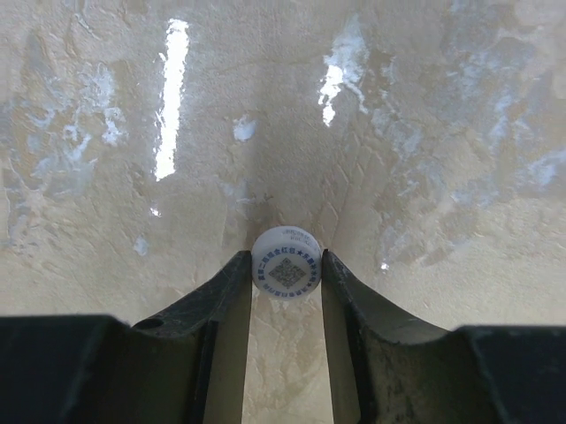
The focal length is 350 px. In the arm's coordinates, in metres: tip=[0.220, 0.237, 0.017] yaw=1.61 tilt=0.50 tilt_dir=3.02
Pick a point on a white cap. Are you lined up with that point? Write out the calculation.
White cap: pixel (286, 271)
Where the gripper would land: (286, 259)
Offset right in the picture: about -0.001 m
Offset up in the picture: about 0.000 m
Picture right, in the arm's axes = (cos(yaw), sin(yaw)) = (cos(1.61), sin(1.61)) = (-0.039, 0.999)
Picture up, in the arm's axes = (-sin(yaw), cos(yaw)) = (-0.999, -0.039)
Move = offset right * picture right + offset up * picture up = -0.001 * (-0.039, 0.999) + 0.000 * (-0.999, -0.039) = (0.000, -0.001) m
Target = tip + move = (0.220, 0.237) + (0.000, -0.001) = (0.220, 0.236) m
Distance to move = sqrt(0.000^2 + (-0.001)^2) = 0.001 m
Lined up (within 0.02 m)? 0.001 < 0.02, so yes
